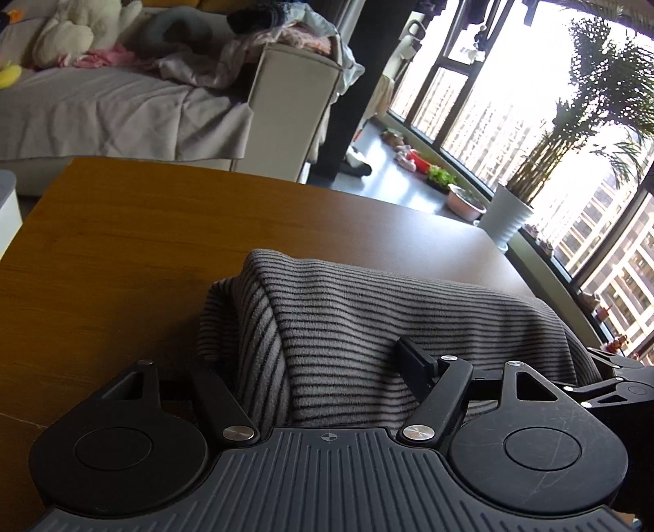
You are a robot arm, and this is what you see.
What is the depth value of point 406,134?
about 3.24 m

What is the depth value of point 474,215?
about 2.11 m

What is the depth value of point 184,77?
about 0.75 m

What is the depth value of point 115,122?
about 0.65 m

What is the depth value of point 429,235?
about 0.37 m

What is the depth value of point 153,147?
about 0.75 m

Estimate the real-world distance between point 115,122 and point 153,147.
about 0.15 m

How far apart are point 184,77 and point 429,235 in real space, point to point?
about 0.90 m

